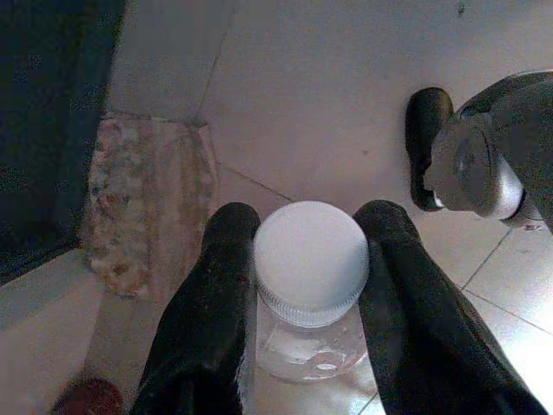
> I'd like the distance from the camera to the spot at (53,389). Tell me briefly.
Roughly 82.8cm.
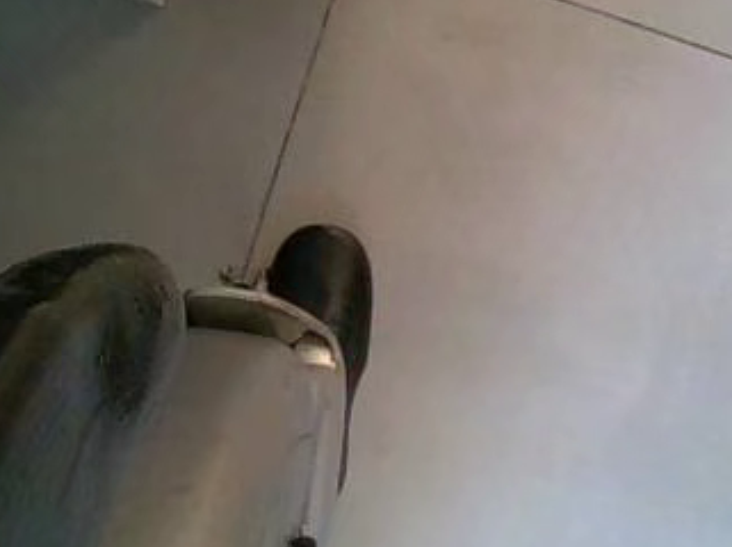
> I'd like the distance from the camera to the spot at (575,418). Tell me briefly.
Roughly 64.5cm.
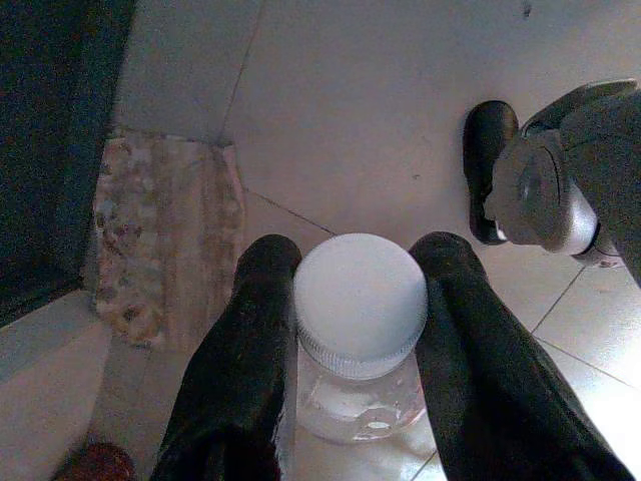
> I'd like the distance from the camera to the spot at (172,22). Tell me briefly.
Roughly 61.7cm.
